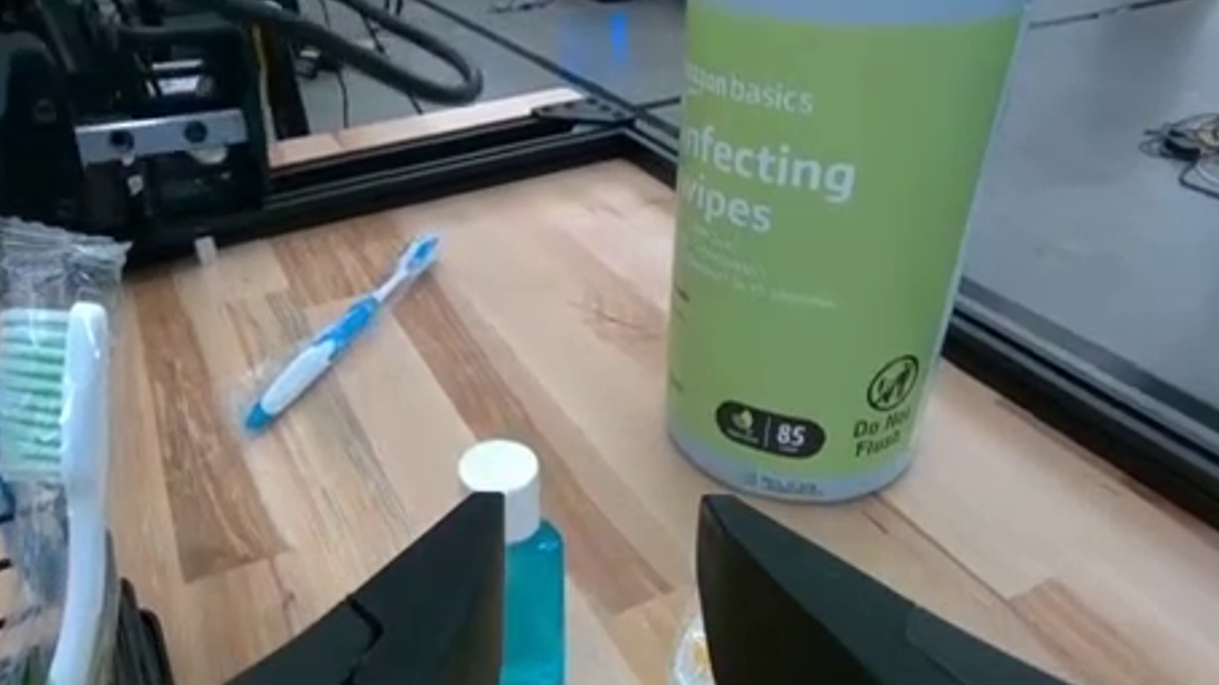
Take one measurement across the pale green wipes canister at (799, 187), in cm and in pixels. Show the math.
True size ≈ 9.5 cm
Endpoints: (677, 180), (969, 198)
Size in the image = √((969 - 677)² + (198 - 180)²) = 293 px
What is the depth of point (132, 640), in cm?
28.6
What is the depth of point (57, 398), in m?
0.14
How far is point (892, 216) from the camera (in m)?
0.28
